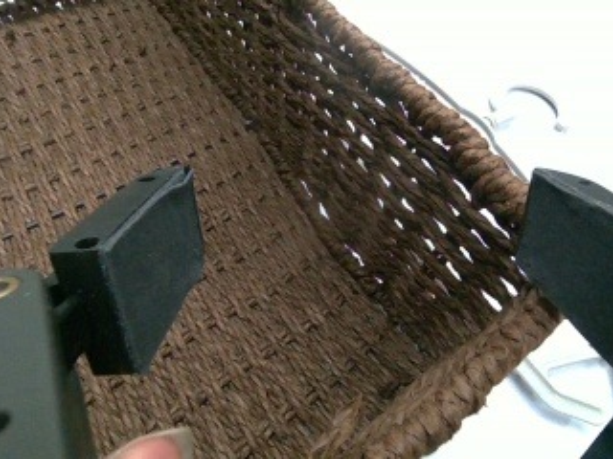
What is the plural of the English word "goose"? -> Geese
Along the viewing direction, how far away is the point at 238,117 (millimetres)? No need to be exact. -> 274 millimeters.
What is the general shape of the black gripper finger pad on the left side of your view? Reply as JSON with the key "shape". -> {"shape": "rectangular block"}
Tell me the distance from the viewpoint to the point at 66,203. [millimetres] No need to be exact. -> 233 millimeters.
Which has the larger depth value, the basket at 75,125 or the point at 320,429? -> The basket at 75,125.
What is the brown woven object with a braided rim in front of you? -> A wicker-style basket
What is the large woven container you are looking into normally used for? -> Storing or carrying things
